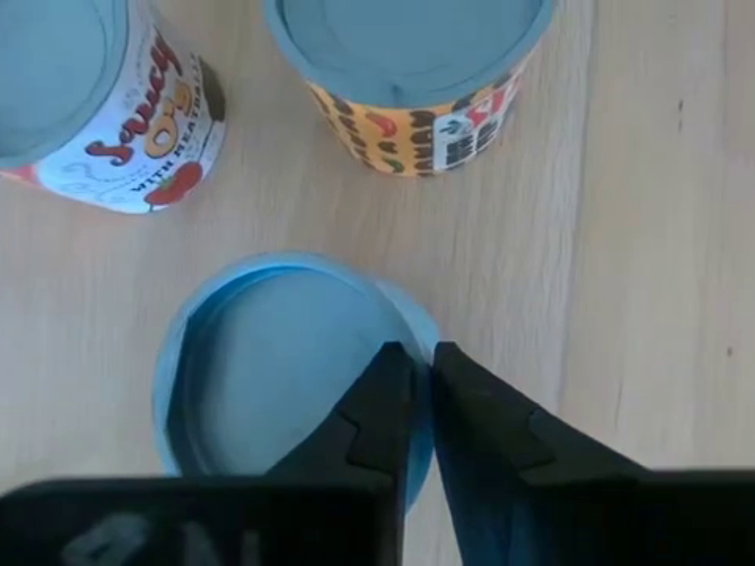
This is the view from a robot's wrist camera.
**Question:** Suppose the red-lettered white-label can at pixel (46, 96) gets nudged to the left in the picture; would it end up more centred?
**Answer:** no

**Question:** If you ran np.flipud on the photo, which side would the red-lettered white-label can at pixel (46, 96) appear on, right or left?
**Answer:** left

